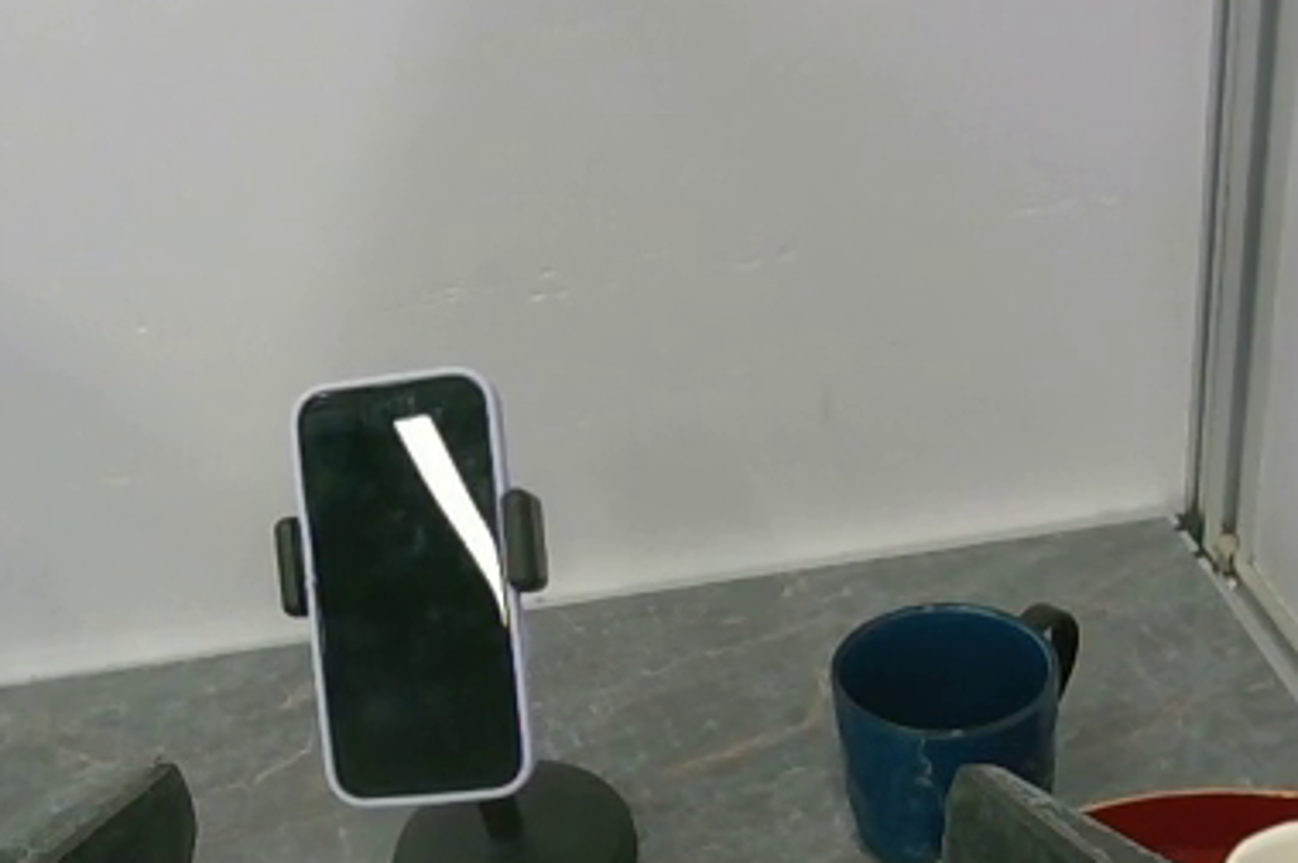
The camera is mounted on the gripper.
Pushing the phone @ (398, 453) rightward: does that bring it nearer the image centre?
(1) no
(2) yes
(2)
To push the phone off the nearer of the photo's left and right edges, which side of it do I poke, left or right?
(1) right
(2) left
(1)
